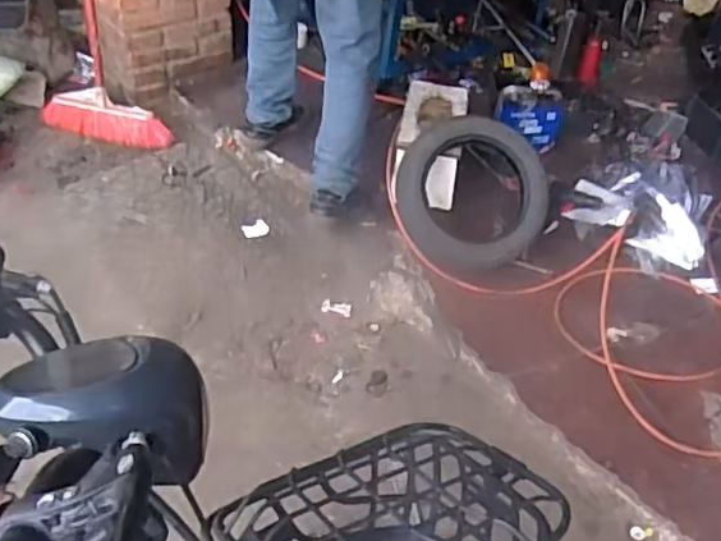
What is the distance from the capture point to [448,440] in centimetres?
90.8

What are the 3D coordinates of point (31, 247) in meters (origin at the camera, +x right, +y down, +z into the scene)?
(-0.787, -0.055, 1.900)

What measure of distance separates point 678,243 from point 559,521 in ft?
4.47

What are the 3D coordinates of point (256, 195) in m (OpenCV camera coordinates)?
(-0.281, -0.205, 2.112)

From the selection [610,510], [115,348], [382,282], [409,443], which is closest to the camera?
[115,348]

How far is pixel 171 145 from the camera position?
88.20 inches

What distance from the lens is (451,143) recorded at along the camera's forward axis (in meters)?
1.85

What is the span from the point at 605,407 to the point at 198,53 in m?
1.56

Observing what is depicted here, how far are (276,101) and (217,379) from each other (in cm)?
77.7

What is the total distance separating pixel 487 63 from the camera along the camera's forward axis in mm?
2481

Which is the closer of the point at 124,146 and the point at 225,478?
the point at 225,478

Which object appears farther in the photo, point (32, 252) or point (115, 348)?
point (32, 252)

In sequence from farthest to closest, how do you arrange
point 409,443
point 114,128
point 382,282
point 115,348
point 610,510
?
1. point 114,128
2. point 382,282
3. point 610,510
4. point 409,443
5. point 115,348

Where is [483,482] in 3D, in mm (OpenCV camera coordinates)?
(137, 236, 850)

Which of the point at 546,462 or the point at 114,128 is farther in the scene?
the point at 114,128

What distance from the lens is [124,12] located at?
215.3 cm

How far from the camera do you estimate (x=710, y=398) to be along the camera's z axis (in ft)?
5.32

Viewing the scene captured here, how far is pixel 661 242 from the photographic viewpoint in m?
1.94

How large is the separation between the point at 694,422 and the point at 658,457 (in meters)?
0.16

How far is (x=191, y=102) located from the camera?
2329 millimetres

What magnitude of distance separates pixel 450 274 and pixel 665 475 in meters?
0.67

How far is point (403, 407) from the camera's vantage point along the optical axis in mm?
1631

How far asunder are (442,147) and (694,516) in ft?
3.21
